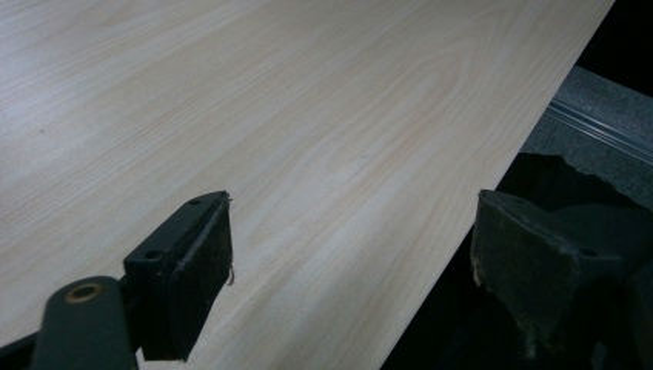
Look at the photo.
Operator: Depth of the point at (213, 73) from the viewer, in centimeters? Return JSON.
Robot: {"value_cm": 19.2}
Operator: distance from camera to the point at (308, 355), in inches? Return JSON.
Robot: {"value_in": 4.5}
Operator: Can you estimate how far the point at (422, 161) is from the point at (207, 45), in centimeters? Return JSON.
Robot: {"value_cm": 14.8}
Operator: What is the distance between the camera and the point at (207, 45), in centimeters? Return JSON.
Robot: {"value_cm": 20.6}
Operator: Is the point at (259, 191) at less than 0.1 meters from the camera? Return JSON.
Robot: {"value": false}
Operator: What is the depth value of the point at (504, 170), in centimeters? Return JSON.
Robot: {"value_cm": 16.8}
